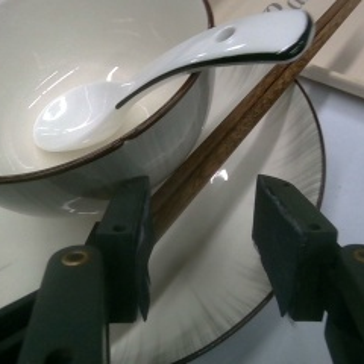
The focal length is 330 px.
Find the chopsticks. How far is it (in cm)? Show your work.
Position in the image: (229, 129)
Edge pixels: (240, 104), (259, 121)
Span in pixels = √((259 − 240)² + (121 − 104)²) = 25 px
Real span ≈ 1.1 cm
Distance = focal length × real span ÷ span in pixels = 330 × 1.1 ÷ 25 = 14.5 cm
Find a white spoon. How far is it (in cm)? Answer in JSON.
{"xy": [154, 75], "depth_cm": 10.5}
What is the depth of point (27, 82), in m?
0.158
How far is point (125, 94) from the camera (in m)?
0.121
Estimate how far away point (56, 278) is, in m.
0.064
